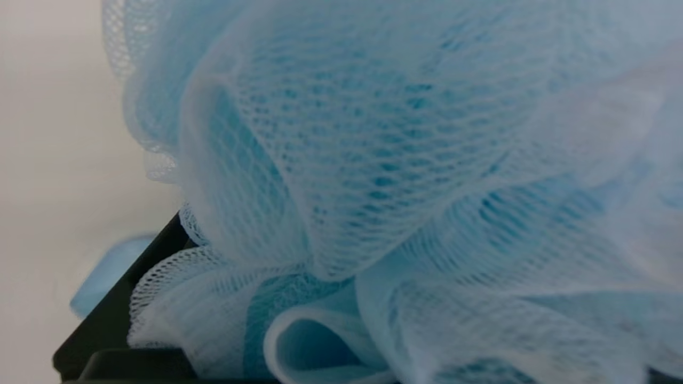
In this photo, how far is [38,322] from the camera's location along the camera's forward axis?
18.5 centimetres

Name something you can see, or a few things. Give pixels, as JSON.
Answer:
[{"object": "pouf", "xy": [373, 160]}]
